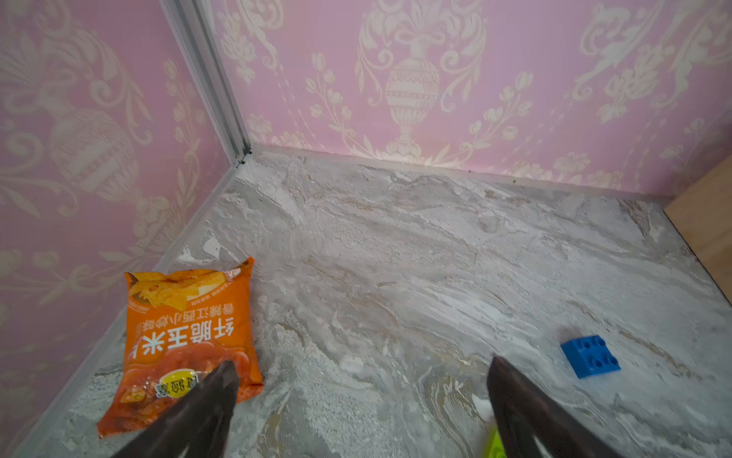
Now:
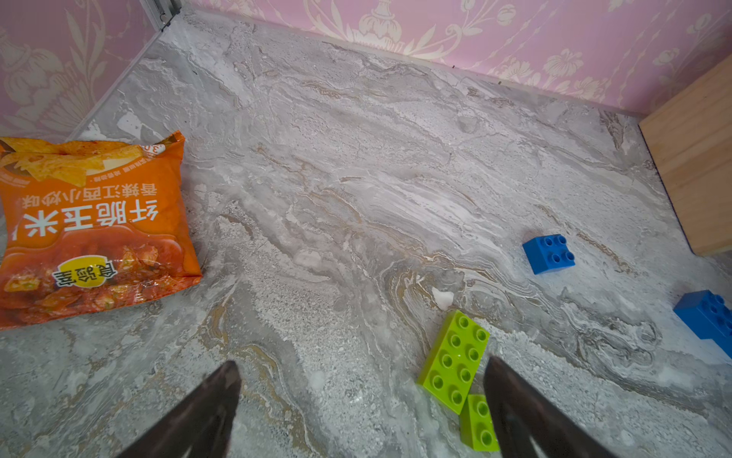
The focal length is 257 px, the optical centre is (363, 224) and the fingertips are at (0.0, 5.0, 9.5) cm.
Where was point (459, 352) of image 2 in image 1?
out of view
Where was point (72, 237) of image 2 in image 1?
[172, 354]
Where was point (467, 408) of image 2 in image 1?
out of view
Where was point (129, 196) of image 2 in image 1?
[214, 316]
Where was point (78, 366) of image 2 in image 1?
out of view
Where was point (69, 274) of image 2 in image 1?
[166, 386]
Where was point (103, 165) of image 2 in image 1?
[199, 291]
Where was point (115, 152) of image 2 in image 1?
[206, 278]
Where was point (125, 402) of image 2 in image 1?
out of view
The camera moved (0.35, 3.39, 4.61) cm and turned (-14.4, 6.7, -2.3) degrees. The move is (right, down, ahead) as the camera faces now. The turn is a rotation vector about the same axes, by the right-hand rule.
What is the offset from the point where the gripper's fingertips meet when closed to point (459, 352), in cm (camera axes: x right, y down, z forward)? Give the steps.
In image 1: out of view, so can't triangulate
Estimated depth ≈ 20.4 cm
Right of the camera ≈ 7.6 cm
Down from the camera ≈ 9.5 cm
Offset = (right, down, depth) − fingertips = (7.6, 9.5, 20.4) − (0.0, 5.0, 9.5) = (7.6, 4.5, 10.9) cm
Between the fingers? no
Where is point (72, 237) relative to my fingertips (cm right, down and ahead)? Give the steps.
In image 1: (172, 354)
Lens distortion: small
Corrected for the turn = (172, 354) rotated by (14.4, -6.7, 2.3) degrees = (137, 281)
Parallax in x = 137 − 72 = 65 px
Pixels from centre = 137 − 363 = -226 px
Depth = (focal length × move right − pixels from centre × move ahead) / parallax = (257 × 0.35 − (-226) × 4.61) / 65 = (89.95 − (-1041.86)) / 65 = 1131.81 / 65 = 17.4 cm
Right of the camera = (x − centre x) × depth / focal length = (72 − 363) × 17.4 / 257 = -19.7 cm
Down from the camera = (y − centre y) × depth / focal length = (237 − 224) × 17.4 / 257 = 0.9 cm
Offset = (right, down, depth) − fingertips = (-19.7, 0.9, 17.4) − (0.0, 5.0, 9.5) = (-19.7, -4.1, 7.9) cm
Between the fingers? no
